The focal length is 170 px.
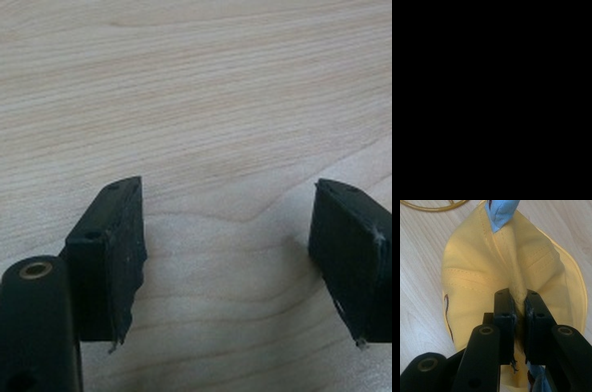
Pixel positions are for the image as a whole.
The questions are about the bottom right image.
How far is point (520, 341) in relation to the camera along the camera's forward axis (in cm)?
9.4

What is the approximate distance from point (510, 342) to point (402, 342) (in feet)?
0.683

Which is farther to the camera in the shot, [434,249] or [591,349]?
[434,249]

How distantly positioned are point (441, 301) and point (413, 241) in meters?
0.093

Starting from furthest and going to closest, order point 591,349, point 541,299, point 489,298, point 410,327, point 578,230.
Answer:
point 578,230, point 410,327, point 489,298, point 541,299, point 591,349

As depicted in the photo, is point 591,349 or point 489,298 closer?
point 591,349

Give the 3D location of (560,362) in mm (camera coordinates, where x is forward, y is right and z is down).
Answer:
(62, 23, 24)

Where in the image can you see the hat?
(466, 276)

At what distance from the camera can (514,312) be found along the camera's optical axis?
0.275 ft

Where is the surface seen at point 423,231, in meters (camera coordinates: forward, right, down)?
(0.248, -0.103, -0.092)

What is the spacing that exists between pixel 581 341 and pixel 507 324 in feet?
0.100

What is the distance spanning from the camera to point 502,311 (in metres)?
0.082

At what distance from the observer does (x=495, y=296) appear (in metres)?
0.099

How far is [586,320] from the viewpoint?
27.3 centimetres

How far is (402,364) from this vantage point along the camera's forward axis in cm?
23.4

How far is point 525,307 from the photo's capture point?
95mm

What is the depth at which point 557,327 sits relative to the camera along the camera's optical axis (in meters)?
0.074

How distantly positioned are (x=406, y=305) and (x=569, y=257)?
254mm
